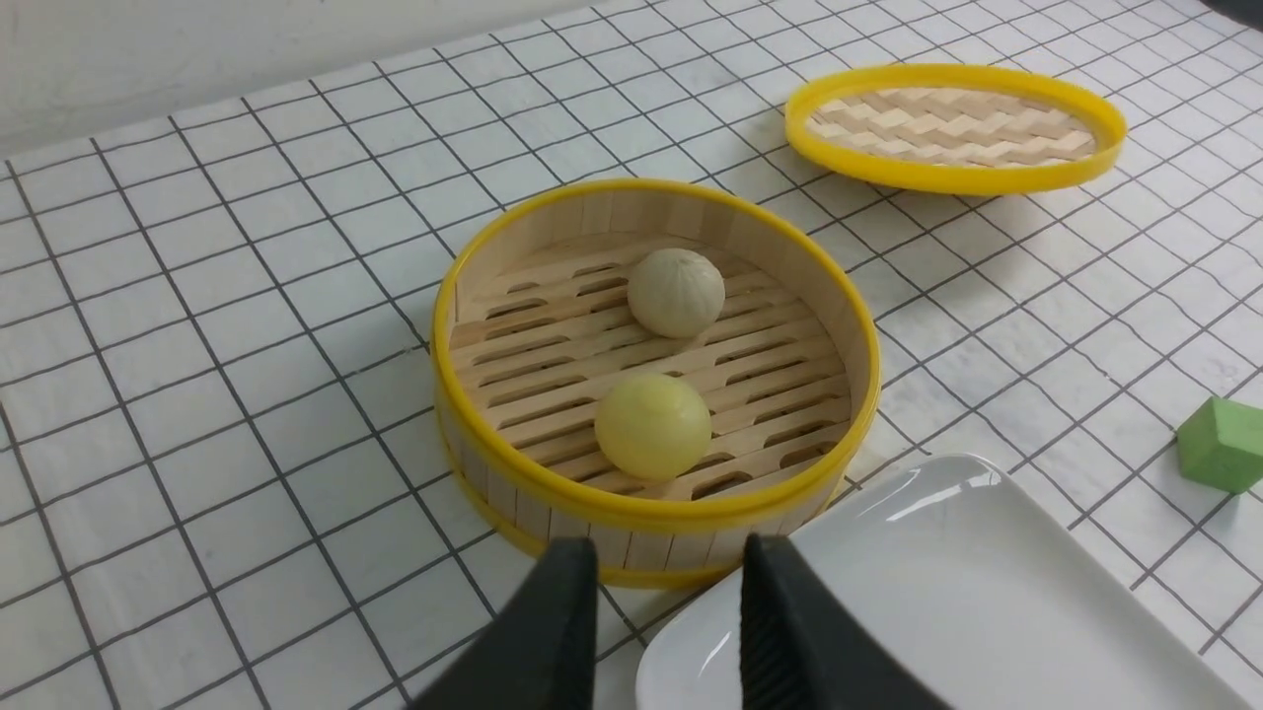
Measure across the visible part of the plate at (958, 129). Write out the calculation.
Physical span ≈ 22.7 cm
Edge pixels: (786, 119), (1123, 138)
Apparent span = √((1123 - 786)² + (138 - 119)²) = 338 px
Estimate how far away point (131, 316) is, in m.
0.493
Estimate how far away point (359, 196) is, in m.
0.574
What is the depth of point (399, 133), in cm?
61.8
